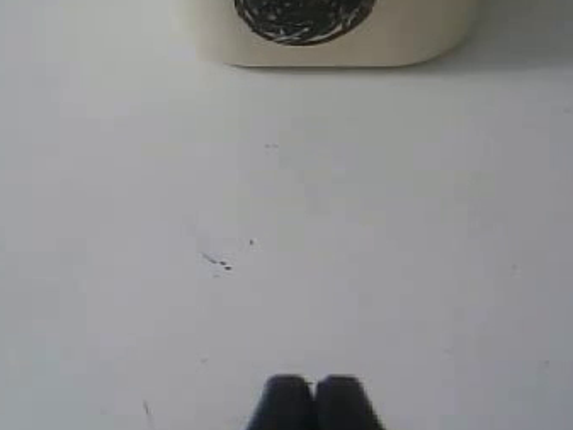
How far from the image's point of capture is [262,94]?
417mm

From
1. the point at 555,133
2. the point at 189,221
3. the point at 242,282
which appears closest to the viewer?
the point at 242,282

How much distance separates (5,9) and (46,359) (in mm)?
271

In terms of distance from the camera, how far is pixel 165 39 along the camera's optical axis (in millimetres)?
461

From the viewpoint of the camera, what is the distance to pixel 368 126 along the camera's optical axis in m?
0.39

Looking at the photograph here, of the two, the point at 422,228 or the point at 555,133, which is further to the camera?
the point at 555,133

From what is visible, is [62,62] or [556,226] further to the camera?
[62,62]

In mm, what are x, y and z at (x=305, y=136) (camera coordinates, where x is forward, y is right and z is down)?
(390, 9, -37)

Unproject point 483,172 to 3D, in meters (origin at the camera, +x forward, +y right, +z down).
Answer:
(0.363, 0.086, -0.019)

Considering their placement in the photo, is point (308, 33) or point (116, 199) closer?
point (116, 199)

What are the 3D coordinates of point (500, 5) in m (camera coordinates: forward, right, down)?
(0.462, 0.118, -0.116)

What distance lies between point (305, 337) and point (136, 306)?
0.07 metres

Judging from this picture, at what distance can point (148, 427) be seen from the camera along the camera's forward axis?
27.7 cm

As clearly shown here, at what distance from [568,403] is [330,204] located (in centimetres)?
12.7

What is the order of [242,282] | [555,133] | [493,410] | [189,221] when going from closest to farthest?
[493,410]
[242,282]
[189,221]
[555,133]

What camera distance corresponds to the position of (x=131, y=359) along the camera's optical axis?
0.30m

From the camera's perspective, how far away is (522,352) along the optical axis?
0.952 ft

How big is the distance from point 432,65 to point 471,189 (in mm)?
95

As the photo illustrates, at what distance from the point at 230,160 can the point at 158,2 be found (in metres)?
0.16

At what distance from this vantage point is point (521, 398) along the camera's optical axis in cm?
27.6

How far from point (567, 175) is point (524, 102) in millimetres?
55

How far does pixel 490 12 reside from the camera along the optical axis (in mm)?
456

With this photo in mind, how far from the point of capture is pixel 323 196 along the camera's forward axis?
1.175ft
